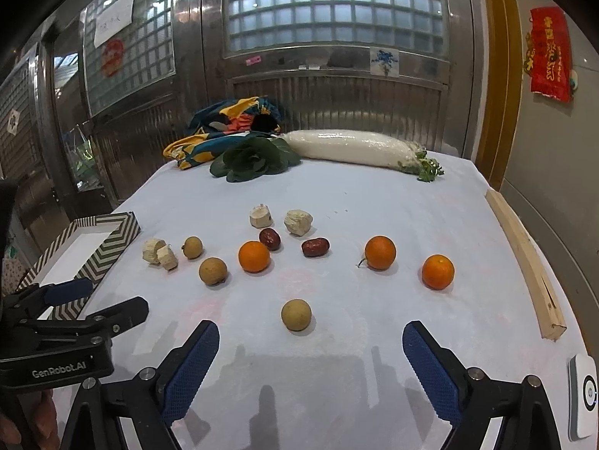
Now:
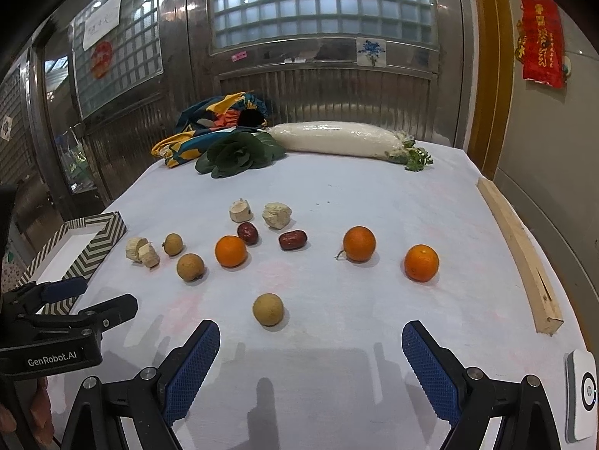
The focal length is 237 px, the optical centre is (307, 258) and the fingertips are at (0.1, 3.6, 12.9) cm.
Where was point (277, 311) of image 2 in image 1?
[306, 317]
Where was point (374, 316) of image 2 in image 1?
[395, 322]
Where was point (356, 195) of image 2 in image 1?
[372, 204]
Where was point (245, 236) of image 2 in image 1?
[268, 241]
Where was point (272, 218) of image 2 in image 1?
[294, 225]
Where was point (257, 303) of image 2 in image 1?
[286, 308]
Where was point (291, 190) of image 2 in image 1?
[308, 197]
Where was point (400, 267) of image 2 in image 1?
[418, 275]
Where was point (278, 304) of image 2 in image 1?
[306, 310]
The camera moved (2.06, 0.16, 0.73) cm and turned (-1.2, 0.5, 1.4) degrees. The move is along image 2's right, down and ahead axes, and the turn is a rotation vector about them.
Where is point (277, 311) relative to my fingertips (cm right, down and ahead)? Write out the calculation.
Match in image 1: (306, 317)
Lens distortion: small
With the camera's turn undone = (306, 317) rotated by (1.2, -0.5, -1.4) degrees = (305, 312)
Disparity in x = 305 − 277 = 28 px
Pixels from centre = 305 − 307 = -2 px
Depth = (focal length × move right − pixels from centre × move ahead) ÷ disparity = (237 × 2.06 − (-2) × 0.73) ÷ 28 = (488.22 − (-1.46)) ÷ 28 = 489.68 ÷ 28 = 17.5 cm
Right of the camera ≈ -2.2 cm
Down from the camera ≈ 4.1 cm
Offset = (right, down, depth) − fingertips = (-2.2, 4.1, 17.5) − (0.1, 3.6, 12.9) = (-2.3, 0.5, 4.6) cm
If I closed now, would that point be between the fingertips? no
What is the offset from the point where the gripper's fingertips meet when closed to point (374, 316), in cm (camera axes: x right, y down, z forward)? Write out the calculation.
Match in image 1: (395, 322)
Lens distortion: too large to triangulate
Estimated depth ≈ 18.2 cm
Right of the camera ≈ 5.4 cm
Down from the camera ≈ 4.7 cm
Offset = (right, down, depth) − fingertips = (5.4, 4.7, 18.2) − (0.1, 3.6, 12.9) = (5.3, 1.1, 5.3) cm
If I closed now, would that point be between the fingertips? no
